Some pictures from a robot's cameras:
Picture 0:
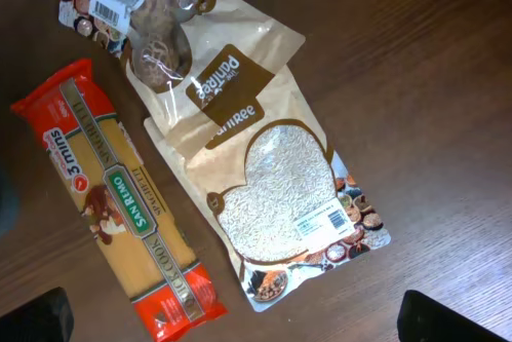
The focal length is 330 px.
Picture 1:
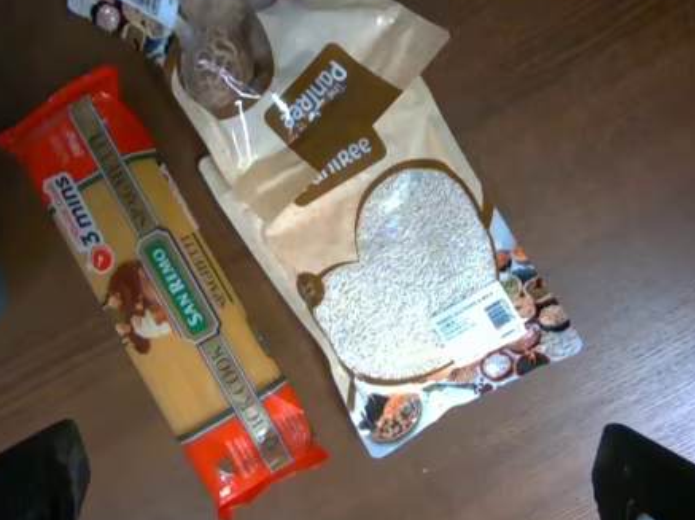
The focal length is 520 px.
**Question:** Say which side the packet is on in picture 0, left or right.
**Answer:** Left.

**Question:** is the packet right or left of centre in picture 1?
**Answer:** Left.

